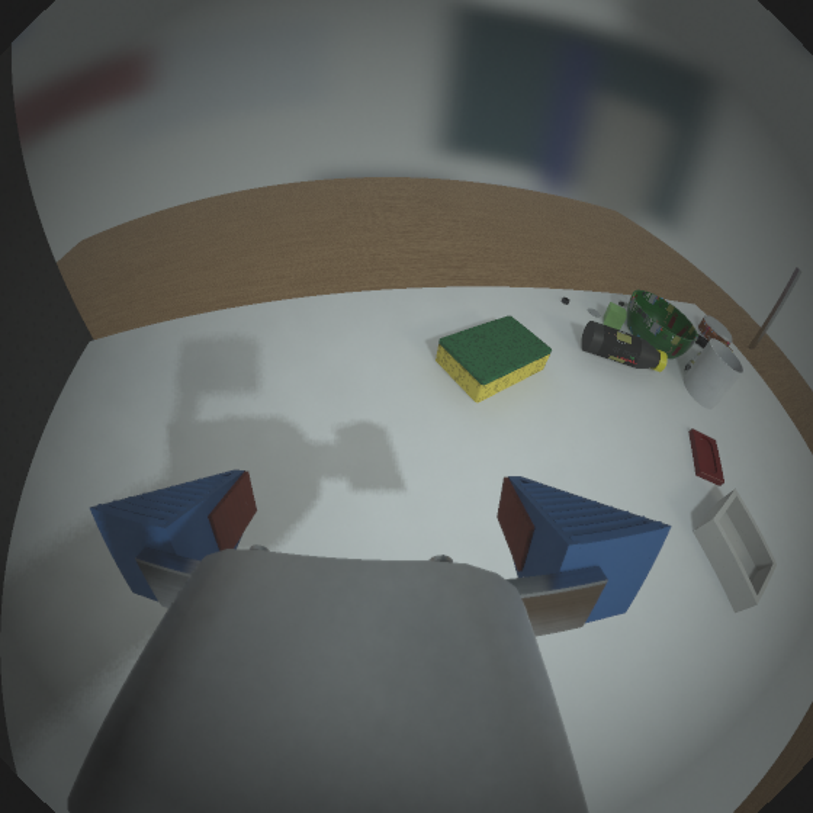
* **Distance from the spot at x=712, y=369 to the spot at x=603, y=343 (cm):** 18.4 cm
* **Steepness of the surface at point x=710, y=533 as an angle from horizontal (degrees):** 89 deg
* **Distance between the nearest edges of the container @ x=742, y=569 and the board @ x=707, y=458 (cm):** 2.5 cm
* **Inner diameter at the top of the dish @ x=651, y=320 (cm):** 13.0 cm
